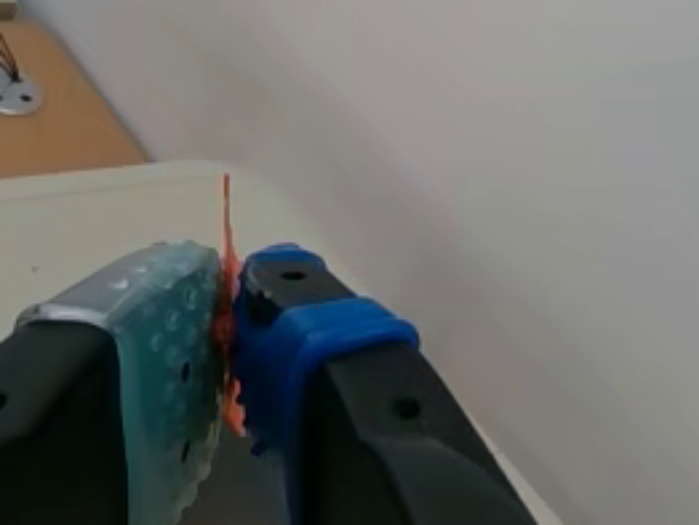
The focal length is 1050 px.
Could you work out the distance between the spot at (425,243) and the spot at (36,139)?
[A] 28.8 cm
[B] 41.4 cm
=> B
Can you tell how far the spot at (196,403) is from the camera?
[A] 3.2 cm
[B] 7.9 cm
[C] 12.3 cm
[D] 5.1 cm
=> C
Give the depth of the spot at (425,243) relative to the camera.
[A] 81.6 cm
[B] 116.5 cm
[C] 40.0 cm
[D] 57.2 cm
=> A
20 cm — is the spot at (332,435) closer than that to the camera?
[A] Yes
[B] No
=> A
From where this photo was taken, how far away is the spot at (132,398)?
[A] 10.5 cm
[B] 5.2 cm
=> A
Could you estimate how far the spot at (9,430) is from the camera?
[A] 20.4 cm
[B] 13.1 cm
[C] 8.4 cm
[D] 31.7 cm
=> C
